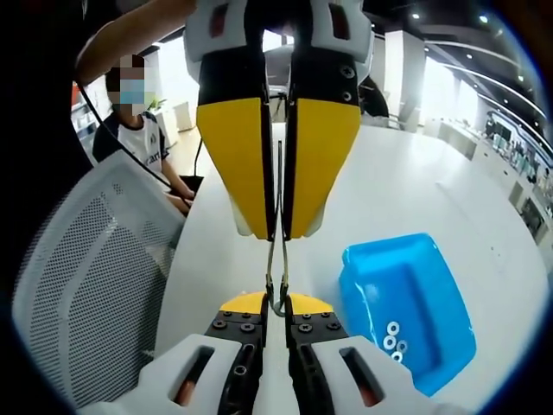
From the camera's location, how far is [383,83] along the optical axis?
2632mm

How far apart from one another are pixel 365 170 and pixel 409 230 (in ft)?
0.600

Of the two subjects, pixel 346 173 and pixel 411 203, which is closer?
pixel 411 203

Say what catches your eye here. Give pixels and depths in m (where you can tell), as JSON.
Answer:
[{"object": "container", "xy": [432, 286]}, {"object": "seated person", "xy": [143, 139], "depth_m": 0.540}, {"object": "white mesh chair", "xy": [87, 269]}]

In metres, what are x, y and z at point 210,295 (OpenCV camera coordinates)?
(-0.077, 0.094, 0.180)

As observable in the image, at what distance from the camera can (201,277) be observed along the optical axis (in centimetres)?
19.7

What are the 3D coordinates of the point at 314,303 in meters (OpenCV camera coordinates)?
(0.020, 0.050, 0.090)

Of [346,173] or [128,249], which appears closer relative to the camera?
[128,249]

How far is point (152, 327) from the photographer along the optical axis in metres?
0.156

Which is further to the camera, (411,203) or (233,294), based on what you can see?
(411,203)

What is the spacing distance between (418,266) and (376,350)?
0.184 metres

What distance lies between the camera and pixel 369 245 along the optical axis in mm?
161

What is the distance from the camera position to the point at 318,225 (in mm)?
63

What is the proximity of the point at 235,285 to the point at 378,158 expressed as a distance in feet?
1.477

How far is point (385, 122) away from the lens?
1702mm

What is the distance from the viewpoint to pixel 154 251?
0.689ft

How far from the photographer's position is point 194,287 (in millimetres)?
186

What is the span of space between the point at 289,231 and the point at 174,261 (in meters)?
0.216
